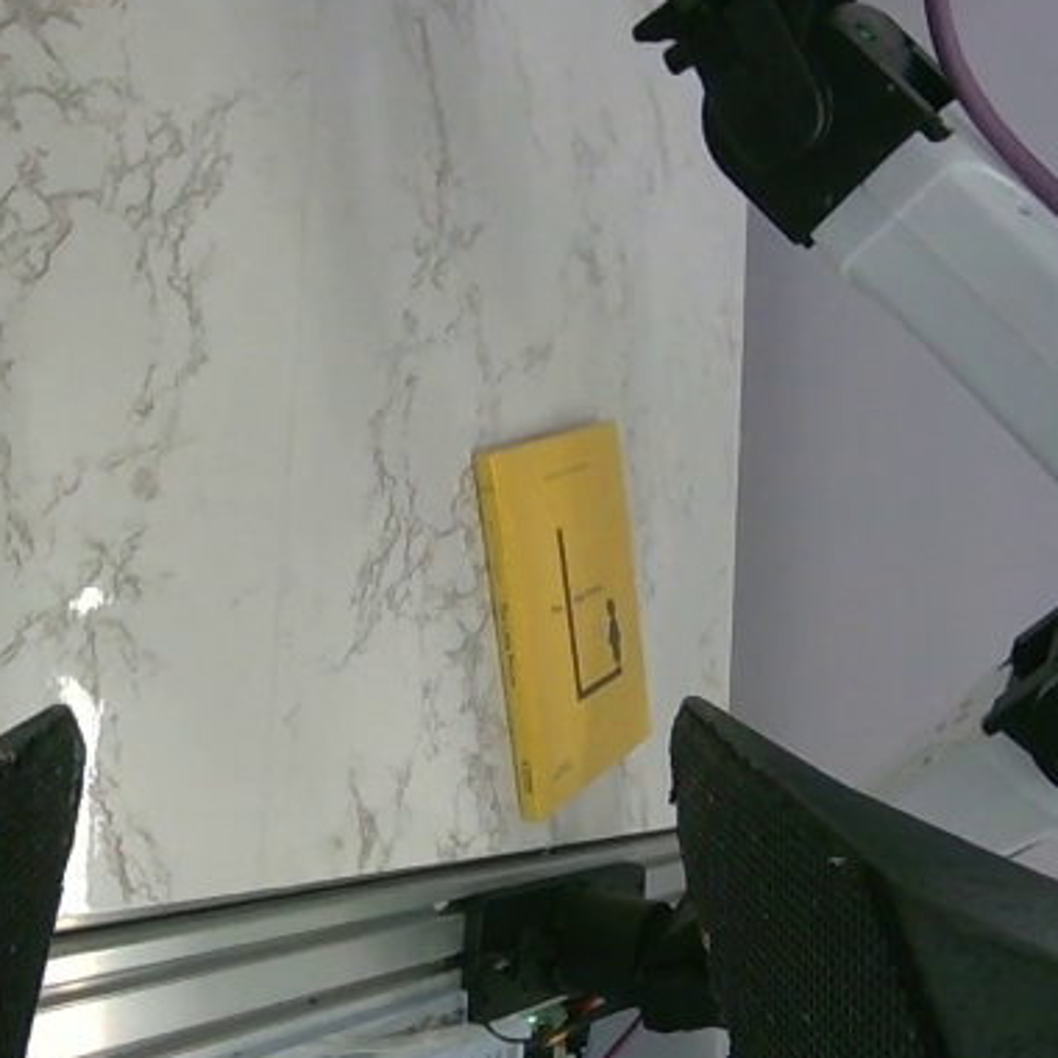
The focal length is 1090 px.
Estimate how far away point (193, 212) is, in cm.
45.1
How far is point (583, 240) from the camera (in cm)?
69.8
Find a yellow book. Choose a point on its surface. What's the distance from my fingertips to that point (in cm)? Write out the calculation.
Where the fingertips would meet: at (370, 727), depth ≈ 14.9 cm
Yellow book: at (549, 491), depth ≈ 63.9 cm
Forward = object depth - fingertip depth = 63.9 - 14.9 = 49.0 cm
Right of the fingertips ≈ 9.9 cm
Down from the fingertips ≈ -7.7 cm
Straight-line distance = √(forward² + right² + down²) = √(49.0² + 9.9² + (-7.7)²) = 50.6 cm
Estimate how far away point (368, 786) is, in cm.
53.8
